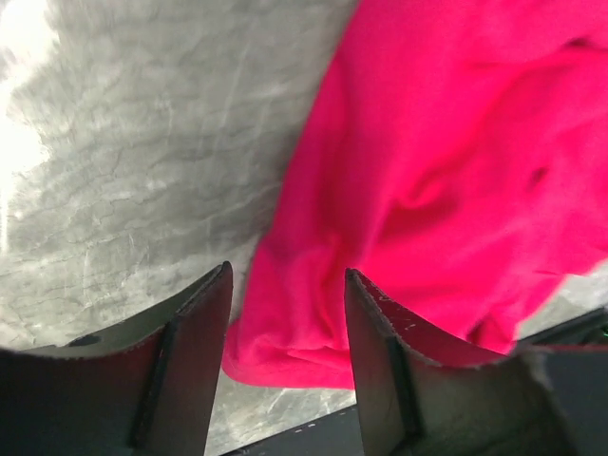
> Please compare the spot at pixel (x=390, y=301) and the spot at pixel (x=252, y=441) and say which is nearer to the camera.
spot at pixel (x=390, y=301)
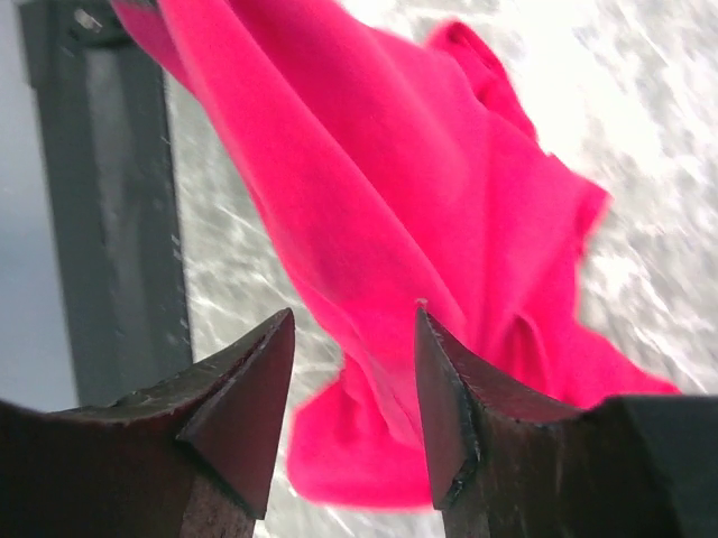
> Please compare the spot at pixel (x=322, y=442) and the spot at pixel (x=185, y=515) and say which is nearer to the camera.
spot at pixel (x=185, y=515)
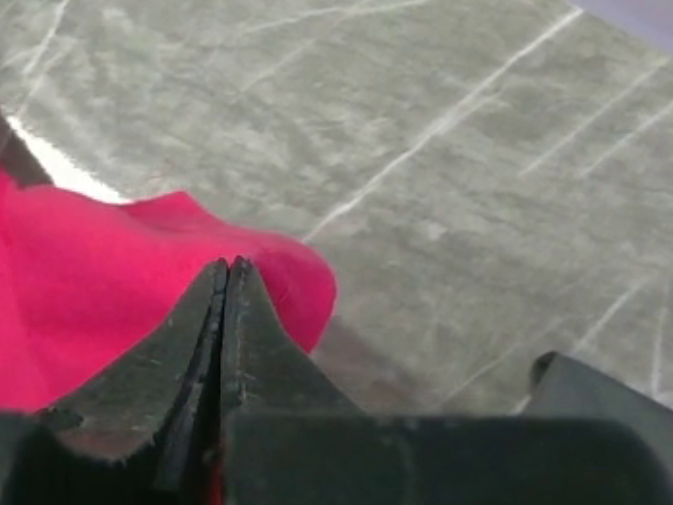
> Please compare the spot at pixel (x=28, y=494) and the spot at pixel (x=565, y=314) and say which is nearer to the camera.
spot at pixel (x=28, y=494)
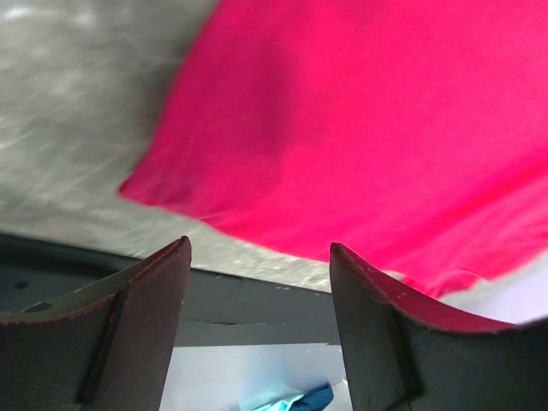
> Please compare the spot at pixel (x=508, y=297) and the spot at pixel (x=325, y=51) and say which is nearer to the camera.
spot at pixel (x=325, y=51)
